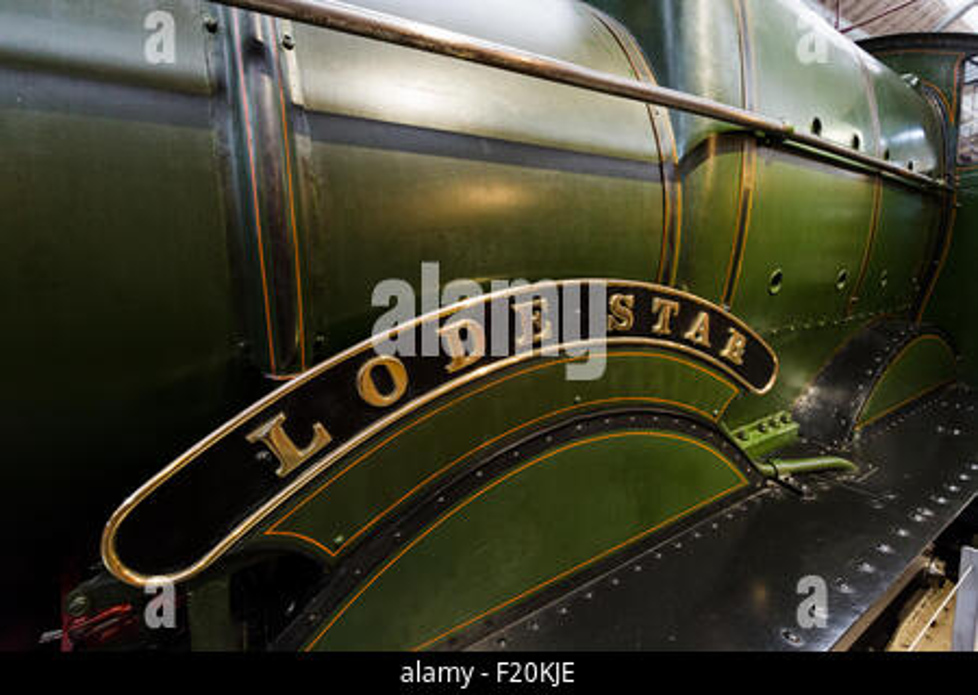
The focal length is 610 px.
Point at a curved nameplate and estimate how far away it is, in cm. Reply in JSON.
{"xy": [396, 392], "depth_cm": 126.3}
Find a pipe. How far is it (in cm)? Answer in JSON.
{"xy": [805, 465], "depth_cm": 236.4}
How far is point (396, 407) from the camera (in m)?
1.27
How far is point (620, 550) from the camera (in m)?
1.73
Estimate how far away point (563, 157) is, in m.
1.55
